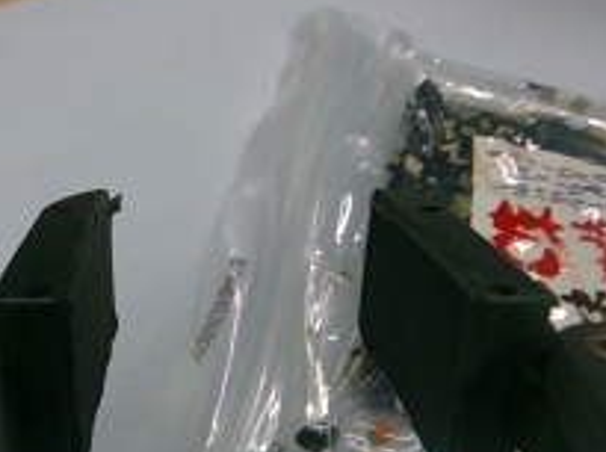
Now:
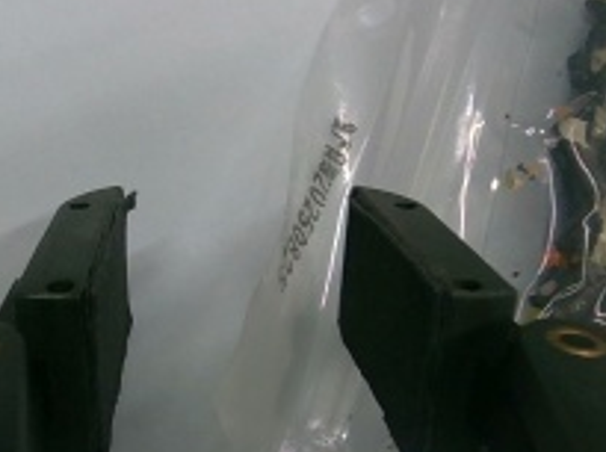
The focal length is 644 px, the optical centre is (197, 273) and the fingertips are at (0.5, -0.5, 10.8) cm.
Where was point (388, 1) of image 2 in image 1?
[263, 180]
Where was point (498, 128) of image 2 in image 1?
[328, 251]
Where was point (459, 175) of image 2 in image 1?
[305, 282]
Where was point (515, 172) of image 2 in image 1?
[339, 277]
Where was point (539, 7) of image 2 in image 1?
[354, 177]
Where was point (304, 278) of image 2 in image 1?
[216, 357]
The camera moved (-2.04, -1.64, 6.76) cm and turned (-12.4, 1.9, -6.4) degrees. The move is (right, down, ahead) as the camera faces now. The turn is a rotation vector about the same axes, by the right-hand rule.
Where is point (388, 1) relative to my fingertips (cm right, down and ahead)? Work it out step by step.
Same point in image 1: (263, 180)
Lens distortion: small
With the camera's turn undone = (263, 180) rotated by (12.4, -1.9, 6.4) degrees = (263, 39)
Parallax in x = 263 - 388 = -125 px
Pixels from centre = 263 - 197 = 66 px
Depth = (focal length × move right - pixels from centre × move ahead) / parallax = (644 × (-2.04) - 66 × 6.76) / (-125) = (-1313.76 - 446.16) / (-125) = -1759.92 / (-125) = 14.1 cm
Right of the camera = (x - centre x) × depth / focal length = (388 - 197) × 14.1 / 644 = 4.2 cm
Down from the camera = (y - centre y) × depth / focal length = (1 - 273) × 14.1 / 644 = -6.0 cm
Offset = (right, down, depth) - fingertips = (4.2, -6.0, 14.1) - (0.5, -0.5, 10.8) = (3.7, -5.5, 3.3) cm
Between the fingers? no
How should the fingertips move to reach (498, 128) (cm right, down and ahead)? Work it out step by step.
Same point in image 1: (328, 251)
Lens distortion: small
With the camera's turn undone = (328, 251) rotated by (12.4, -1.9, 6.4) degrees = (319, 123)
Parallax in x = 319 - 498 = -179 px
Pixels from centre = 319 - 197 = 122 px
Depth = (focal length × move right - pixels from centre × move ahead) / parallax = (644 × (-2.04) - 122 × 6.76) / (-179) = (-1313.76 - 824.72) / (-179) = -2138.48 / (-179) = 11.9 cm
Right of the camera = (x - centre x) × depth / focal length = (498 - 197) × 11.9 / 644 = 5.6 cm
Down from the camera = (y - centre y) × depth / focal length = (128 - 273) × 11.9 / 644 = -2.7 cm
Offset = (right, down, depth) - fingertips = (5.6, -2.7, 11.9) - (0.5, -0.5, 10.8) = (5.1, -2.2, 1.1) cm
Between the fingers? no
